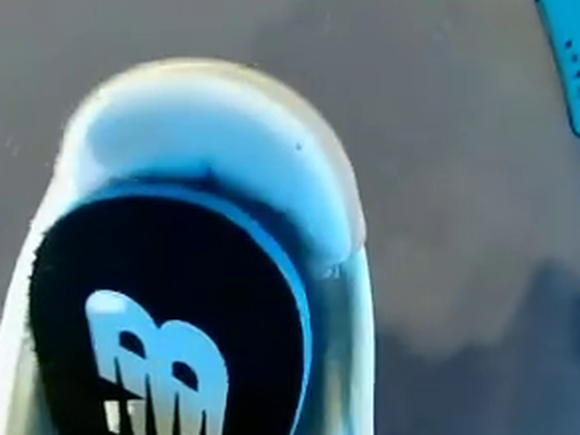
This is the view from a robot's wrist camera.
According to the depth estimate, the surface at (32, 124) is 16.4 cm from the camera.
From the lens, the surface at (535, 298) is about 19.8 cm away.
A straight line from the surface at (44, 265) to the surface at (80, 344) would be 1.9 cm long.
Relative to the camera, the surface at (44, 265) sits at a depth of 6.7 cm.
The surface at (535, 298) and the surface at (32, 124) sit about 26.4 cm from each other.
